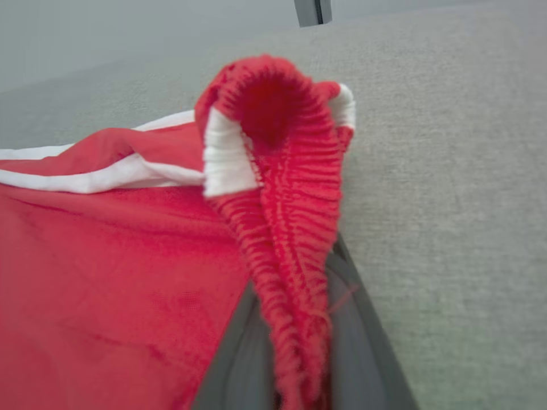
Query: Am I right that the point at (151, 257) is closer to the camera than the point at (151, 98), or not?
Result: Yep.
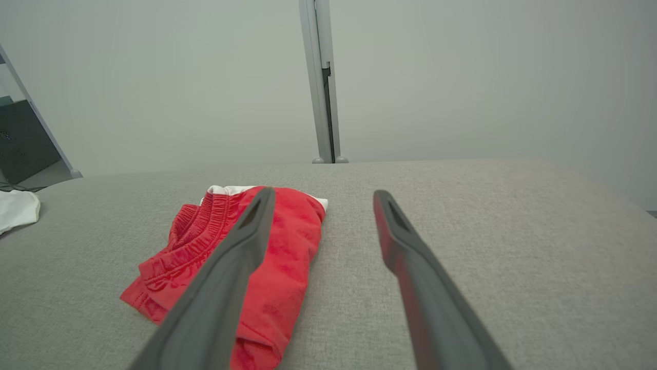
Query: Am I right that the point at (265, 198) is closer to the camera than the pale wall panel seen at (462, 77), or not?
Result: Yep.
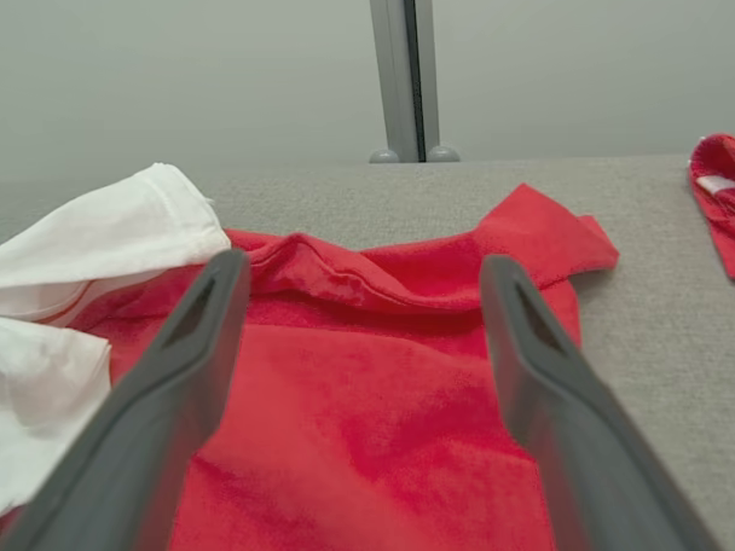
Query: Am I right that the point at (265, 499) is closer to the camera than the point at (711, 145), or not?
Result: Yep.
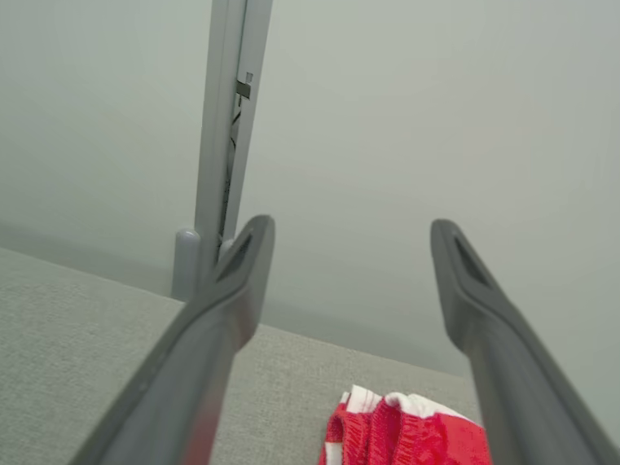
Query: Am I right that the point at (449, 146) is closer to the camera than the garment seen at (407, 448), or not?
Result: Nope.
